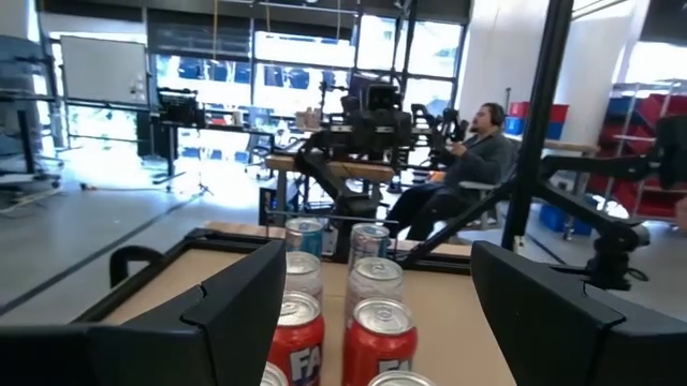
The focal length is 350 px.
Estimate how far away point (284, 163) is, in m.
2.031
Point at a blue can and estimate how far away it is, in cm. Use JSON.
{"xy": [304, 228], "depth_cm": 47.7}
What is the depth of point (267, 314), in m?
0.088
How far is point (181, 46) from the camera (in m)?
4.359
